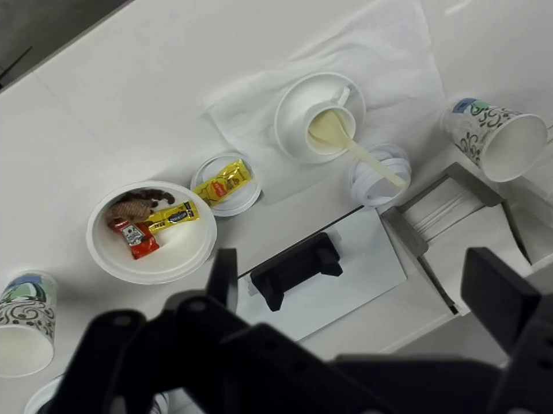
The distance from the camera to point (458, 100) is 0.573 metres.
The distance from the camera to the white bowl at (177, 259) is 0.559 metres.
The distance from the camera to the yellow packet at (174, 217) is 0.537 metres.
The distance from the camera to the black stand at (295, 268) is 0.636 metres.
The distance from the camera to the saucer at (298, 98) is 0.511 metres.
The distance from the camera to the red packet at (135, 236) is 0.528 metres.
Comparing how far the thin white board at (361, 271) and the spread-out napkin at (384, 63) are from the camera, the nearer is the spread-out napkin.
